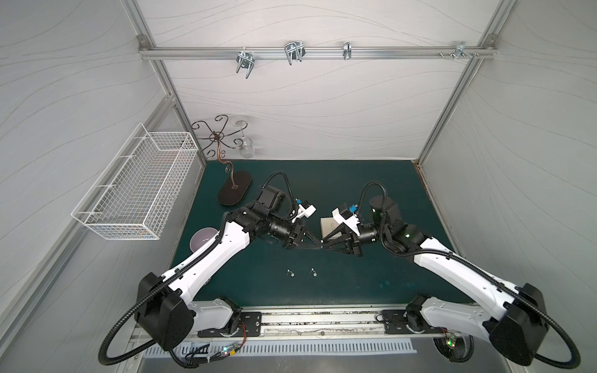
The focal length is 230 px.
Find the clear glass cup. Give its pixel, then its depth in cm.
(246, 148), 104.1 cm
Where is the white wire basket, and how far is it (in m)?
(132, 199), 0.692 m
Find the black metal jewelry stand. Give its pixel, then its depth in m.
(229, 195), 1.073 m
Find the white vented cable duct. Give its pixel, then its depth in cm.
(186, 348), 70.9 cm
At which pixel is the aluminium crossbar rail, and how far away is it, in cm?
(145, 52), 78.3 cm
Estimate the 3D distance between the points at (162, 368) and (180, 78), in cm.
100.8
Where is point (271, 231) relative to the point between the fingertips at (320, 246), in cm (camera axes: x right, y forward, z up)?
-13.5, -2.8, 5.1
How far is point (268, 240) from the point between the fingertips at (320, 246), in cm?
15.0
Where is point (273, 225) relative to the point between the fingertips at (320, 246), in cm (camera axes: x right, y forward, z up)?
-13.1, -3.0, 6.8
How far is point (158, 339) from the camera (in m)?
0.409
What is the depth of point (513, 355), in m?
0.425
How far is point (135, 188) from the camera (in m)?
0.711
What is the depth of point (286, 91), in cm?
96.3
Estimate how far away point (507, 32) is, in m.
0.768
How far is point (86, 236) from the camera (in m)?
0.567
